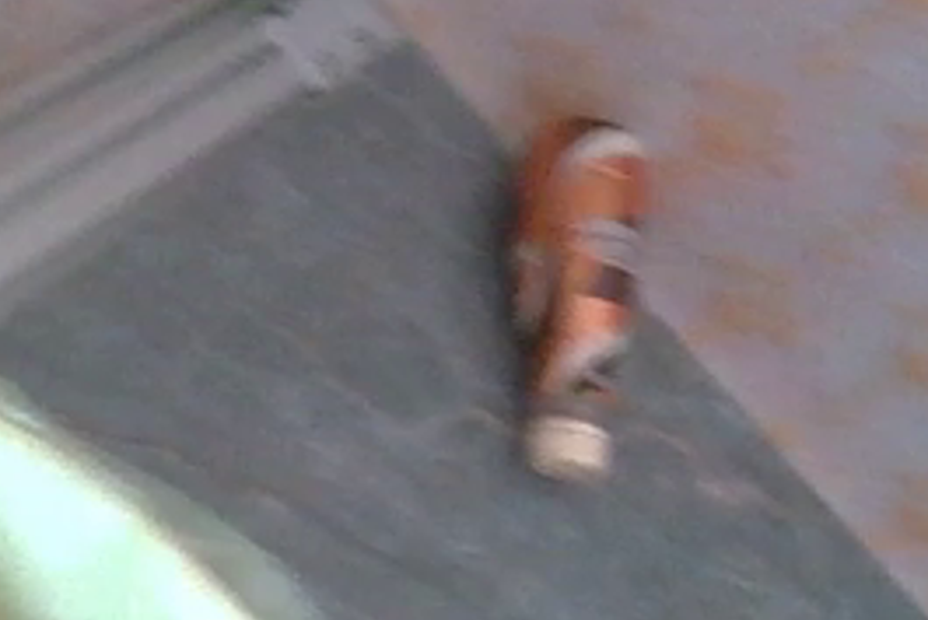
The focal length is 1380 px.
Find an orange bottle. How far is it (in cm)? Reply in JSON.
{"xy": [576, 278], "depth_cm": 61.3}
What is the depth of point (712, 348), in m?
0.70
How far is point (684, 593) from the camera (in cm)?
62.5
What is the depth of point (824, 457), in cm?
69.7
